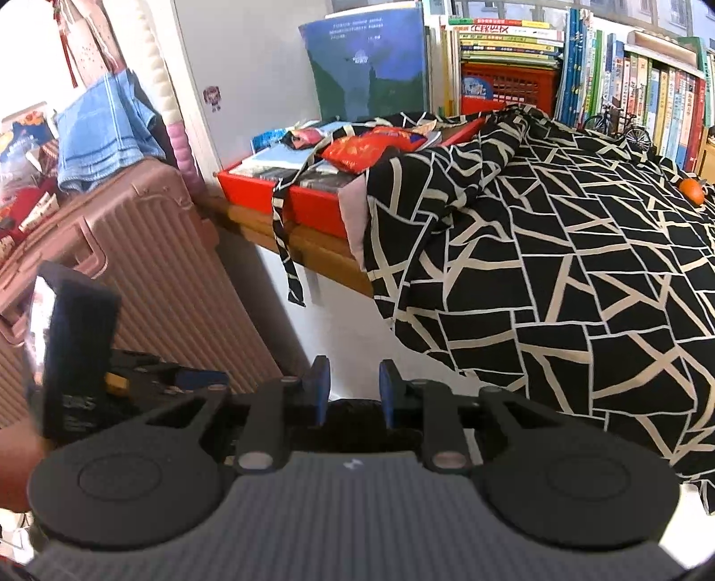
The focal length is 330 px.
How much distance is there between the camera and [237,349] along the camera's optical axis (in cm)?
56.6

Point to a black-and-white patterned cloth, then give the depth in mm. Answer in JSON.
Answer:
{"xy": [558, 277], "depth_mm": 269}

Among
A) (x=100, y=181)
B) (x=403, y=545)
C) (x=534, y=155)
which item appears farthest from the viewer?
(x=534, y=155)

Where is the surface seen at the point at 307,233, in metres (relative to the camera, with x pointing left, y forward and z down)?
(0.056, 0.397, -0.063)

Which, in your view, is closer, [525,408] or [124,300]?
[525,408]

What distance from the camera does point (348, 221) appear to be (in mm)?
301

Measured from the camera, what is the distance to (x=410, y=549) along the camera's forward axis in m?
0.036

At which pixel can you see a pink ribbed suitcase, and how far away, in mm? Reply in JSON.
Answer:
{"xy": [134, 277], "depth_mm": 380}

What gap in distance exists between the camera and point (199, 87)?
1.269 feet

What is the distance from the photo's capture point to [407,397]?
0.091m

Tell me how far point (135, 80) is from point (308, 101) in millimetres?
394

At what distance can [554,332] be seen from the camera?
0.232 meters

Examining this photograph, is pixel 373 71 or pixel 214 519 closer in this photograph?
pixel 214 519

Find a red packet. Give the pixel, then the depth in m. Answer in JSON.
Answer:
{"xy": [362, 152], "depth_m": 0.346}

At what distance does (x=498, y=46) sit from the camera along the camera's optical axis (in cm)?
52.1

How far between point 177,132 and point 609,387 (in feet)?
2.116

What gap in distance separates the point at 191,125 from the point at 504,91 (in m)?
0.628

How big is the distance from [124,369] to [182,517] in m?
0.198

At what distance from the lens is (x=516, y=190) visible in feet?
1.279

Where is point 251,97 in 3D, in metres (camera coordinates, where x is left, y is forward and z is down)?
(0.165, 0.457, -0.304)
